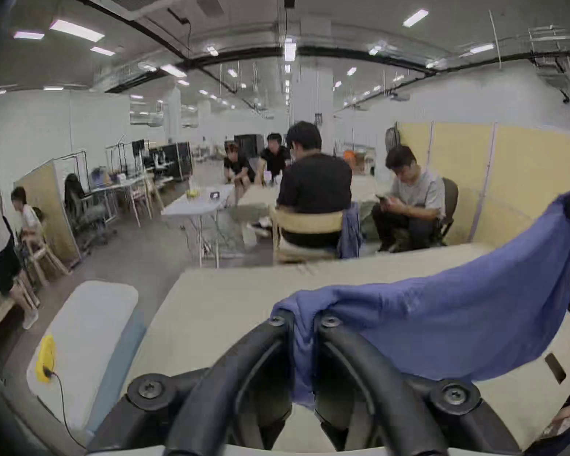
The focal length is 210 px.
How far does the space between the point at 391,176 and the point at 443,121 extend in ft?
4.761

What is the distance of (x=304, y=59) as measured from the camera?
496.6 centimetres

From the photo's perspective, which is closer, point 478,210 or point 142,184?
point 478,210

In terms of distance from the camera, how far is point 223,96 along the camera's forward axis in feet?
20.863

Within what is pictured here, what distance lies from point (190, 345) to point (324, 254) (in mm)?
900

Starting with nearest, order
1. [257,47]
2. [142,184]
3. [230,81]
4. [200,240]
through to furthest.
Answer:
1. [200,240]
2. [142,184]
3. [257,47]
4. [230,81]

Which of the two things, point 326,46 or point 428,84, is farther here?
point 428,84

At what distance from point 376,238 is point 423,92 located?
8261 mm

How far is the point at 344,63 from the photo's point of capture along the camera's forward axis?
5.593 meters

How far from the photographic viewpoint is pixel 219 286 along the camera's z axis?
94.7cm

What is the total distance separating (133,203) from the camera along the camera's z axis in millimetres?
2752

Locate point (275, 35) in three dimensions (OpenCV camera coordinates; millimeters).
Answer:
(-434, -5306, 4135)

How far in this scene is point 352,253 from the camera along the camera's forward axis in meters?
1.139

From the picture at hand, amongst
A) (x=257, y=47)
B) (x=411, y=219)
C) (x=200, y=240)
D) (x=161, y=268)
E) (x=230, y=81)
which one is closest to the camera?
(x=411, y=219)

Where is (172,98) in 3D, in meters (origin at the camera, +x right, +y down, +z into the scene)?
(-4.049, -4.389, 5.682)

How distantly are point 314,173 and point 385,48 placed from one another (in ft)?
22.946

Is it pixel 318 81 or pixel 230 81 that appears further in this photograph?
pixel 230 81

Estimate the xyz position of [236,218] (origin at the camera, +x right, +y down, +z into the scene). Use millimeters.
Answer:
(-501, -91, 2126)

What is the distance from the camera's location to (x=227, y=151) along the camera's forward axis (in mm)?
3120

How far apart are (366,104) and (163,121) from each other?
7384 mm

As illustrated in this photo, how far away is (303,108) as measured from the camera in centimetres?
564.5

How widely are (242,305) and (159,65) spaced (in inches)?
292.06

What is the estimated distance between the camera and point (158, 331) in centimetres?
68.2
